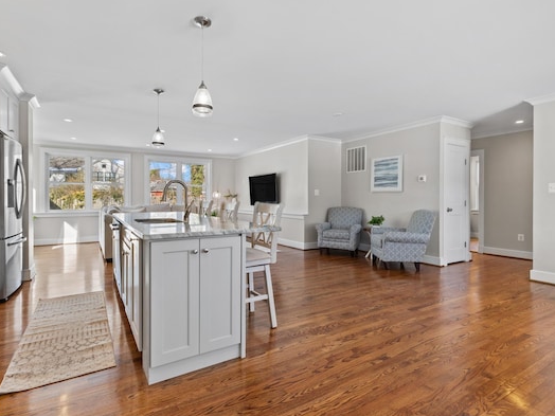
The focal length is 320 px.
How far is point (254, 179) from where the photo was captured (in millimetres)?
8387

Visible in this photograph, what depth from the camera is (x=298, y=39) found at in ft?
8.53

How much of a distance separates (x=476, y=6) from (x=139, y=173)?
26.1ft

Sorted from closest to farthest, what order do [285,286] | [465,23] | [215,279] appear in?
[215,279], [465,23], [285,286]

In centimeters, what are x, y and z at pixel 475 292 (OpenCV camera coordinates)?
(229, 98, 378)

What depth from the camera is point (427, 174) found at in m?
5.38

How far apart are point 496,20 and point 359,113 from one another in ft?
8.47

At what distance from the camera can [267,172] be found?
321 inches

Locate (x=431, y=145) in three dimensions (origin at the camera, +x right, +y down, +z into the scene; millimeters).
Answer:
(2526, -1031, 5297)

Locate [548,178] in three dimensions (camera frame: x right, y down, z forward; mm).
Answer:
(3455, -382, 4192)

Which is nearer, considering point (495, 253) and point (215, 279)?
point (215, 279)

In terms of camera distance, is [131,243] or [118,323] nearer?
[131,243]

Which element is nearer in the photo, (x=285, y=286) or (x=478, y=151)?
(x=285, y=286)

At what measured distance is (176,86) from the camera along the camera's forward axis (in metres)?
3.63

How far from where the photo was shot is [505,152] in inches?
241

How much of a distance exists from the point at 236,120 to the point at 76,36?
9.73ft

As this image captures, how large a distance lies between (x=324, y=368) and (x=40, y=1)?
3.07 metres

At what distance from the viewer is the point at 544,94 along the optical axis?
4054mm

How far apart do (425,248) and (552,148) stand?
1.99 m

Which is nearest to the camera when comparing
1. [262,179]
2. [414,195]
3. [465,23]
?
[465,23]

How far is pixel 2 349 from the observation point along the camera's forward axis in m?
2.16

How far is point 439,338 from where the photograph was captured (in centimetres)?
252

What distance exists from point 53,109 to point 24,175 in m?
1.40
